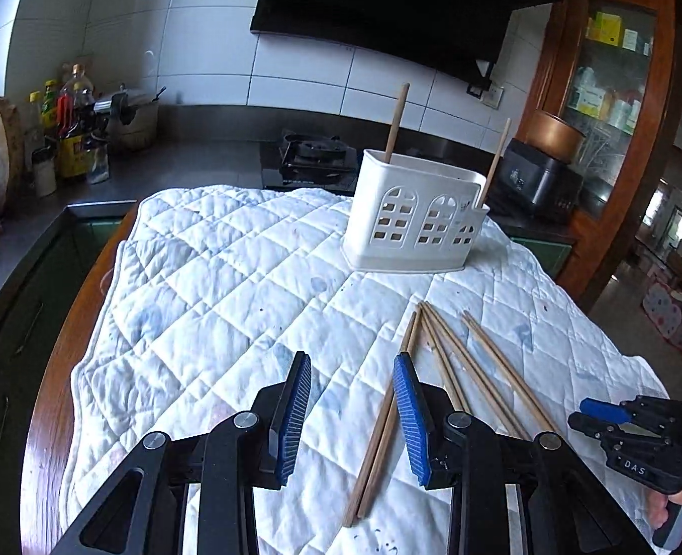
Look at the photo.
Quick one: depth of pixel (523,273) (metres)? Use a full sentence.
Pixel (523,273) appears at a camera distance of 0.507 m.
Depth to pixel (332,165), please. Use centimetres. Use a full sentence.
Pixel (332,165) appears at a camera distance of 80.4 cm.
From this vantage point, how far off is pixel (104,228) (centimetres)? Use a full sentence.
The camera sees pixel (104,228) at a depth of 50.5 cm.
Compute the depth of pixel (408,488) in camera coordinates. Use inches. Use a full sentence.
Pixel (408,488) sits 7.4 in from the camera.
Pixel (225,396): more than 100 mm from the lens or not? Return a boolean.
true
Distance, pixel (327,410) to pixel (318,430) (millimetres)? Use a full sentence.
A string stretched from pixel (327,410) to pixel (318,430) would measure 20 mm.
